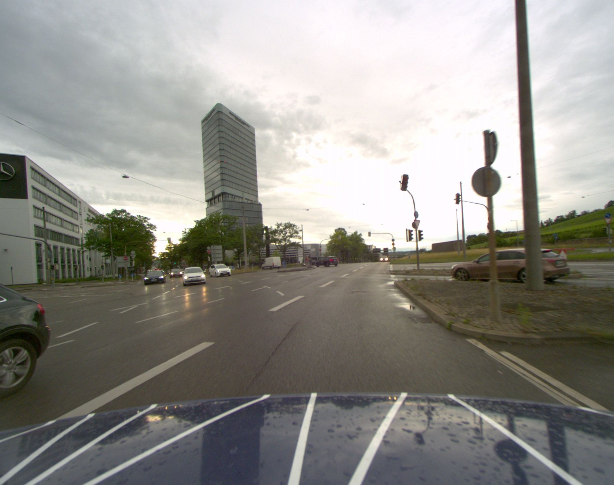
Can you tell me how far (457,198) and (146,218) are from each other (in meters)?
61.5

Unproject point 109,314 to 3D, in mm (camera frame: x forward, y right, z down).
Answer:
(9966, -7339, 2679)

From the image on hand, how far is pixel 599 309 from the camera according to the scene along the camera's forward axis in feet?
18.0

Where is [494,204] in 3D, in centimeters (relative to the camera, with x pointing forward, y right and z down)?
(484, 344, -69)

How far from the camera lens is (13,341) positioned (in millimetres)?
3334

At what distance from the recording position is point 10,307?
11.6 feet

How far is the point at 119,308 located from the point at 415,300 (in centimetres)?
1164

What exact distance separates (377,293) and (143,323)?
325 inches

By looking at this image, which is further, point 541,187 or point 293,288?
point 293,288

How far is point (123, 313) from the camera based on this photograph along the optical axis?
973 centimetres

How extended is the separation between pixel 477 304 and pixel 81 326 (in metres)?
11.3

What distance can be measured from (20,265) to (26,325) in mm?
61944

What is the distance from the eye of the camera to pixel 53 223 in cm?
5674

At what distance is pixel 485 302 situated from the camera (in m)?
7.05

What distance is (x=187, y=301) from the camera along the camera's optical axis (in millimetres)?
11719

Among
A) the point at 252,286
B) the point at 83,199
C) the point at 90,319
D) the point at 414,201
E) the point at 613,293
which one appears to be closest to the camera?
the point at 613,293

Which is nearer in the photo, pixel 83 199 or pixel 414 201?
pixel 414 201

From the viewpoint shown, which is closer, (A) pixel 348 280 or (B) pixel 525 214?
(B) pixel 525 214

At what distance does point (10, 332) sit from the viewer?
3331 mm

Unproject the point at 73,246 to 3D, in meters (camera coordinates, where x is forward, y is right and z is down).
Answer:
(67.35, -57.32, 1.19)

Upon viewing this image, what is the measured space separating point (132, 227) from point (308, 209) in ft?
127

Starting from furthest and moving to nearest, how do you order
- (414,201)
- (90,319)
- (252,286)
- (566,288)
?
(414,201) → (252,286) → (90,319) → (566,288)

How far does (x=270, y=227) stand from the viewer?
7194 cm
